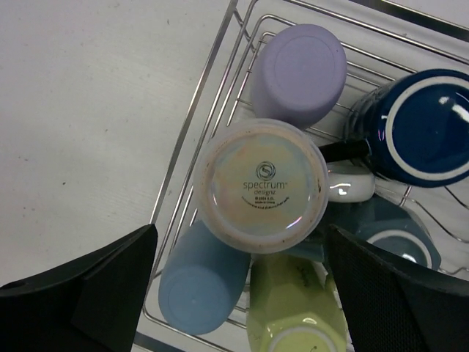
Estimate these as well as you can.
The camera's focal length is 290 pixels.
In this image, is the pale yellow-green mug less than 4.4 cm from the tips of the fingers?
Nope.
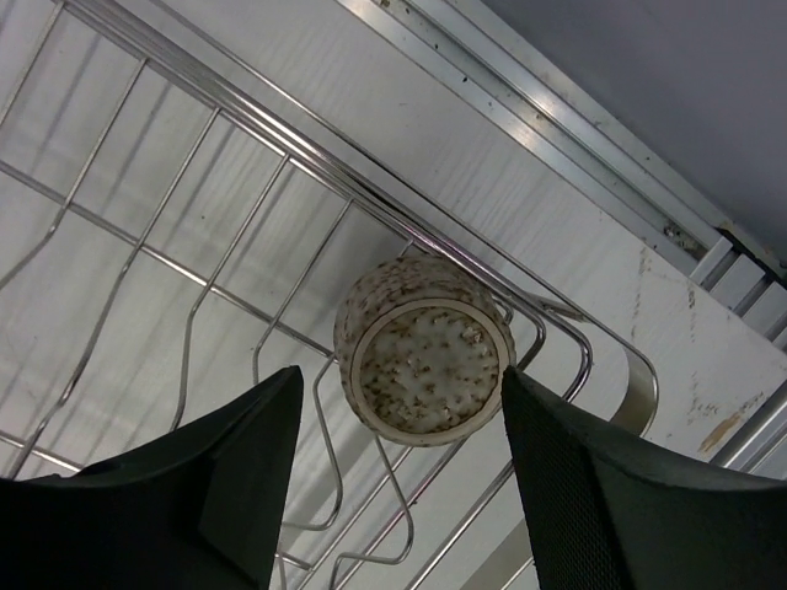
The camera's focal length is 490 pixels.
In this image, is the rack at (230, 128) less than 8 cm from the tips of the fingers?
Nope.
